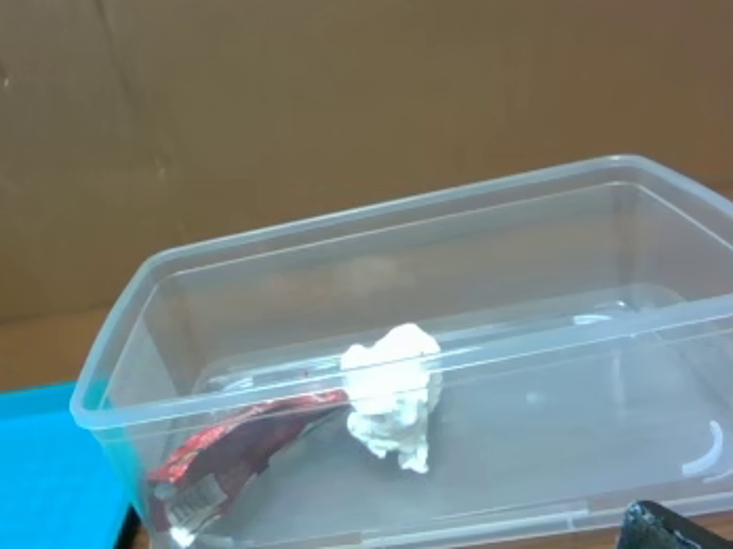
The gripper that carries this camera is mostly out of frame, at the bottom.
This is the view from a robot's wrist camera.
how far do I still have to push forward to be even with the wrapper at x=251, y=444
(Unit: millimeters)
Around 169 mm
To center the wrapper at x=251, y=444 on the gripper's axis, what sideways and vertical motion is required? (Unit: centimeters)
Left by 1.5 cm / down by 11.4 cm
